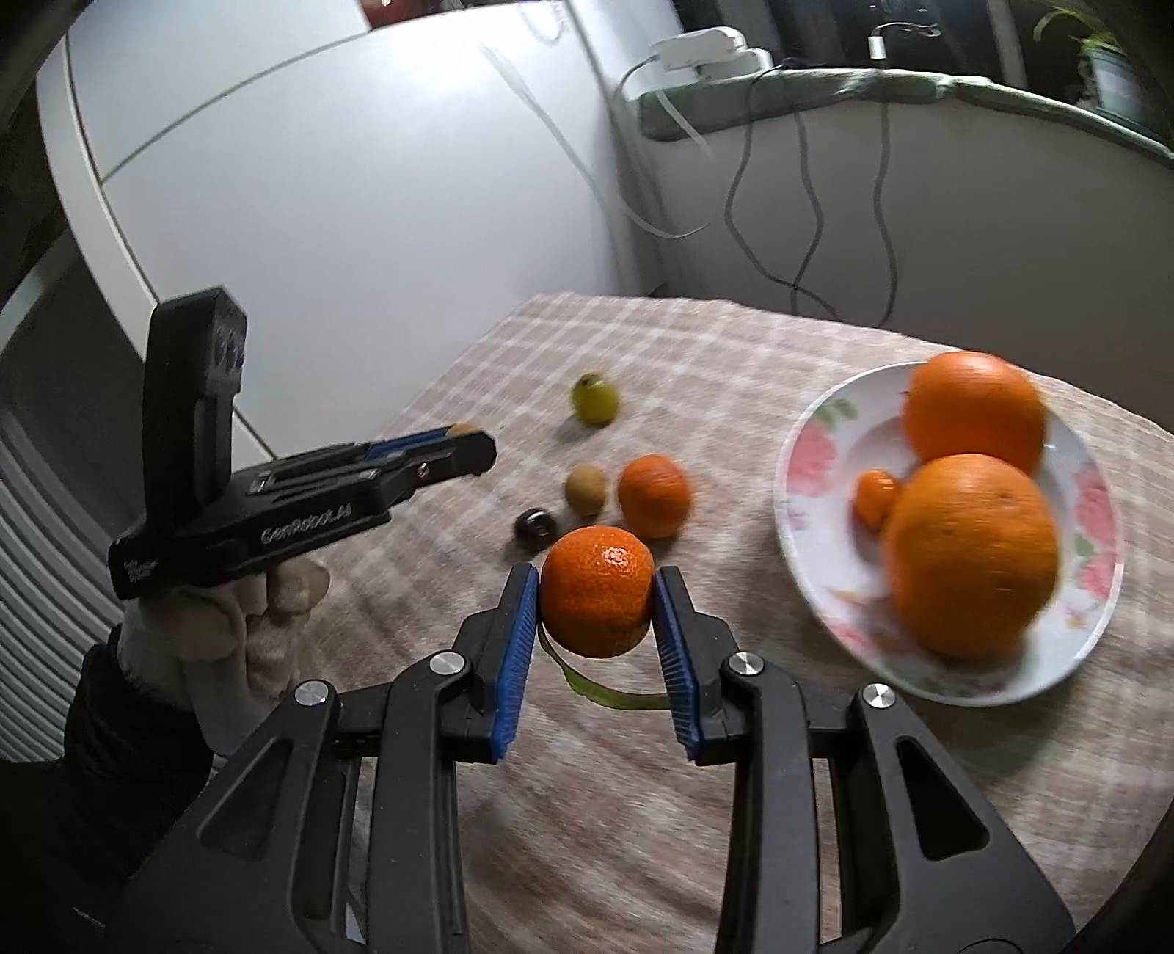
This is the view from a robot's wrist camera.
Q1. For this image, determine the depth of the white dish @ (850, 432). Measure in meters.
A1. 0.198 meters.

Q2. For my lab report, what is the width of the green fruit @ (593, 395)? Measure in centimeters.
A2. 3.1 centimeters.

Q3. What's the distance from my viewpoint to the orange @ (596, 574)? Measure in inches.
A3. 4.4 inches.

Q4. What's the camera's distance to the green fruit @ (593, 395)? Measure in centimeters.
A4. 29.3 centimeters.

